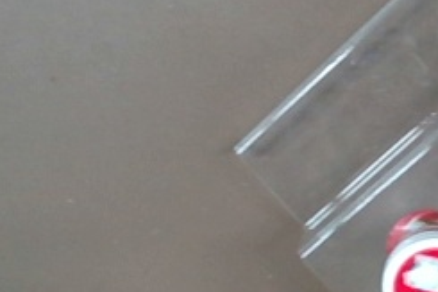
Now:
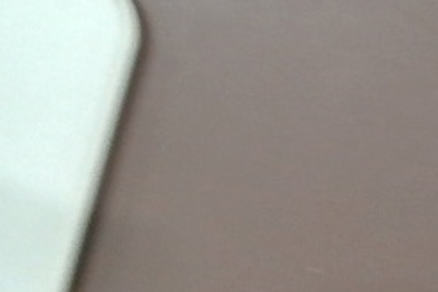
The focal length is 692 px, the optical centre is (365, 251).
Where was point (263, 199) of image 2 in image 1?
[9, 162]
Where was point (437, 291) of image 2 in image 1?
[159, 181]
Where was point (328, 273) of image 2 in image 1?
[78, 198]
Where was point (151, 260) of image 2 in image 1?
out of view
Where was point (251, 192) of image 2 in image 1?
out of view
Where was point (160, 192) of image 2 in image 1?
out of view
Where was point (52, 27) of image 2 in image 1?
out of view
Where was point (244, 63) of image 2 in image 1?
out of view
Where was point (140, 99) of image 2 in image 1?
out of view
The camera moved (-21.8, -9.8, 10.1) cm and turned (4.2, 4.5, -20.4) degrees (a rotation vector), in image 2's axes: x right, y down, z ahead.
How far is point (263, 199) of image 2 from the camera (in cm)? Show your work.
In image 1: (9, 162)
Lens distortion: small
With the camera's turn undone = (9, 162) rotated by (-4.2, -4.5, 20.4) degrees = (-9, 78)
Shift in x = -9 - 263 = -272 px
Pixels from centre = -9 - 365 = -374 px
Depth = (focal length · move right - pixels from centre · move ahead) / shift = (692 · (-21.8) - (-374) · 10.1) / (-272) = (-15085.6 - (-3777.4)) / (-272) = -11308.2 / (-272) = 41.6 cm
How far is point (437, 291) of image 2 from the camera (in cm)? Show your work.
In image 1: (159, 181)
Lens distortion: small
With the camera's turn undone = (159, 181) rotated by (-4.2, -4.5, 20.4) degrees = (131, 152)
Shift in x = 131 - 437 = -306 px
Pixels from centre = 131 - 365 = -234 px
Depth = (focal length · move right - pixels from centre · move ahead) / shift = (692 · (-21.8) - (-234) · 10.1) / (-306) = (-15085.6 - (-2363.4)) / (-306) = -12722.2 / (-306) = 41.6 cm
